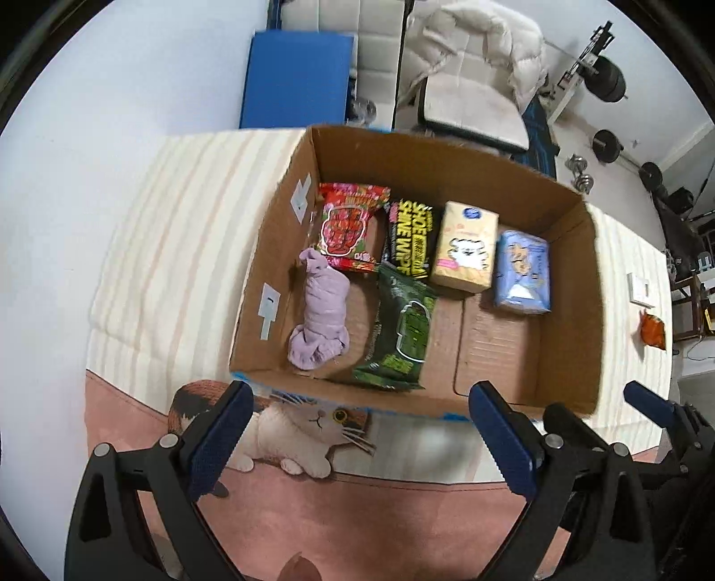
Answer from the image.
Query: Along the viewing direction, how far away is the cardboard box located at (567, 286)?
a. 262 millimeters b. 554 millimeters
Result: a
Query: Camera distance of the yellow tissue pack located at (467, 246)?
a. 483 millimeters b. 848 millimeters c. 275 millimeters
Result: c
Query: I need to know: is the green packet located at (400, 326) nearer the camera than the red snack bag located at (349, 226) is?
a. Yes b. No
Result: a
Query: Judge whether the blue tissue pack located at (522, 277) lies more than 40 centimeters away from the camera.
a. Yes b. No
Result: b
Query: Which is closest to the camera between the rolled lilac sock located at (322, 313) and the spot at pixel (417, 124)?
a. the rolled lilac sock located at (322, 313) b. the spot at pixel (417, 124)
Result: a
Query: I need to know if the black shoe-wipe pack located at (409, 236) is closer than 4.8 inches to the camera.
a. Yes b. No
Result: b
